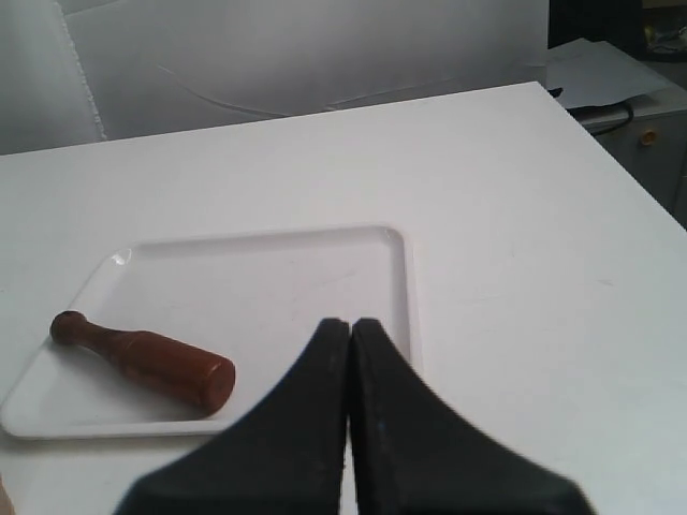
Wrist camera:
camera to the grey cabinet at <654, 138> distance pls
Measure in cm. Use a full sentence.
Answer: Measured from the camera, the grey cabinet at <654, 138> is 70.8 cm away.
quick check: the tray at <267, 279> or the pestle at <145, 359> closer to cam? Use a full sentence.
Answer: Looking at the tray at <267, 279> and the pestle at <145, 359>, the camera sits closer to the pestle.
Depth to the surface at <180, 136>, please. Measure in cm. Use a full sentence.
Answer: The surface at <180, 136> is at a depth of 67.0 cm.
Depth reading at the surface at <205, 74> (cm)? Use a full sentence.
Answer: The distance from the camera to the surface at <205, 74> comes out to 74.6 cm.
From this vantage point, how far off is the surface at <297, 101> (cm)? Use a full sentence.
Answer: The surface at <297, 101> is at a depth of 77.2 cm.
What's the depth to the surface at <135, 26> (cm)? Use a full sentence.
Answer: The distance between the lens and the surface at <135, 26> is 70.9 cm.
